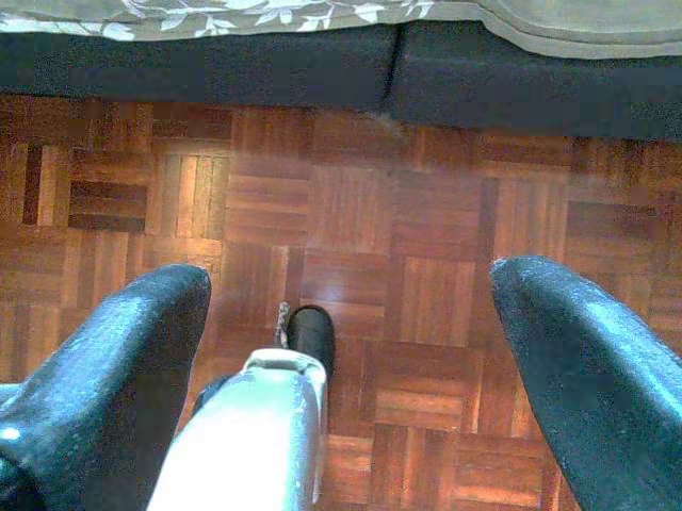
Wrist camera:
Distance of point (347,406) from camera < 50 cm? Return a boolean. False
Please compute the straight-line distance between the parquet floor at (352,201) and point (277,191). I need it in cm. 11.8 cm.
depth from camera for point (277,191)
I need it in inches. 26.3 in.
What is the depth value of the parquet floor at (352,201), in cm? 66.6 cm.
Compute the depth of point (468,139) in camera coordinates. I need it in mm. 658 mm.
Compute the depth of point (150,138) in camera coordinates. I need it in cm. 67.2 cm.
